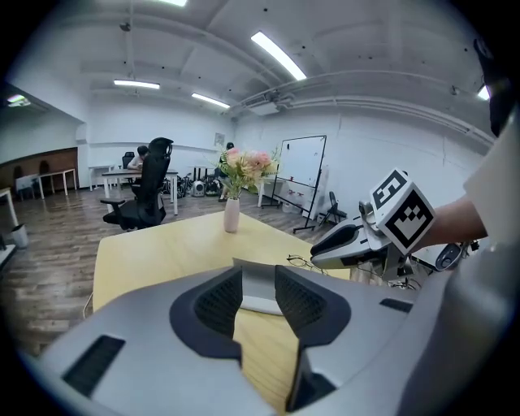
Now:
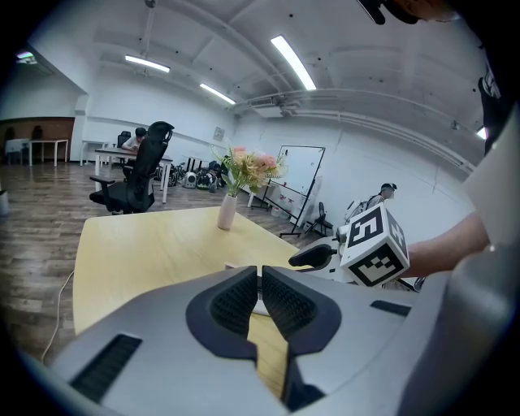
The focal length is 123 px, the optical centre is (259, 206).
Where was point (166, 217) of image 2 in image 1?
[175, 227]
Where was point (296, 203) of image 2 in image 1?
[305, 196]
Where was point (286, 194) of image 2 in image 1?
[294, 188]
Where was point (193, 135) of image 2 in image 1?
[194, 145]
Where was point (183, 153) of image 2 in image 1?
[187, 163]
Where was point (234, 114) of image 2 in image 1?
[231, 118]
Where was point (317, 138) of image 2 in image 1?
[317, 127]
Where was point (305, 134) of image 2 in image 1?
[304, 125]
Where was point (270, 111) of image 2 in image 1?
[266, 108]
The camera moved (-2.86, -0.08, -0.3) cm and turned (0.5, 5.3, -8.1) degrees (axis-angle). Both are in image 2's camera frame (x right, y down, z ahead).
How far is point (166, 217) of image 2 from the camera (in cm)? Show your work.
Match in image 1: (175, 227)
Lens distortion: too large to triangulate
Depth ≈ 38.8 cm
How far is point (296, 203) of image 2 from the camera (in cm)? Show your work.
Match in image 1: (305, 196)
Lens distortion: small
Corrected for the turn = (305, 196) rotated by (-0.5, -5.3, 8.1) degrees = (293, 203)
Disparity in x = 293 - 296 = -3 px, too small to triangulate
Depth ≈ 321.3 cm
